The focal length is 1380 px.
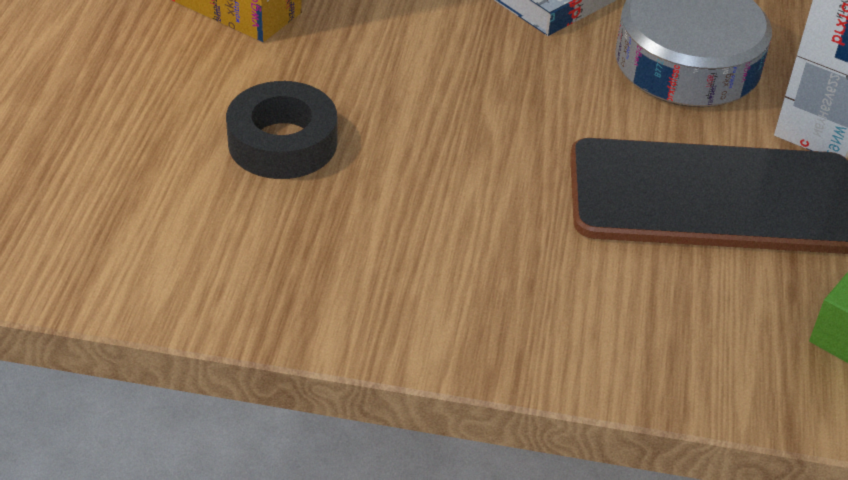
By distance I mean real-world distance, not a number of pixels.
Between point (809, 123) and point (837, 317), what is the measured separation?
0.15m

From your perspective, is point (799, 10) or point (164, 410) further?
point (164, 410)

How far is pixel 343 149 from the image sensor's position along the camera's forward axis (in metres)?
0.74

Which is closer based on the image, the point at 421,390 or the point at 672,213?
the point at 421,390

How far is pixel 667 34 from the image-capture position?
76.6cm

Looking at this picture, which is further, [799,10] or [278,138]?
[799,10]

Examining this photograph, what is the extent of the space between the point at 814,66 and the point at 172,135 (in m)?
0.34

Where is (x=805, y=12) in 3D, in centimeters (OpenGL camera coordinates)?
(23.4, 14.0, -84.7)

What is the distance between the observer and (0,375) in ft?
5.66

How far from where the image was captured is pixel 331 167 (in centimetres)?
72.8

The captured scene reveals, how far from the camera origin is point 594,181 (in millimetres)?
717

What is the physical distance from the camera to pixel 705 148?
739mm

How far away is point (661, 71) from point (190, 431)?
1.05 metres

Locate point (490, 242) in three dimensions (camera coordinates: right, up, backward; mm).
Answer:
(33, -1, -693)

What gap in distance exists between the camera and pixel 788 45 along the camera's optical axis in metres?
0.82

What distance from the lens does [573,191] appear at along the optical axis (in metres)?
0.71
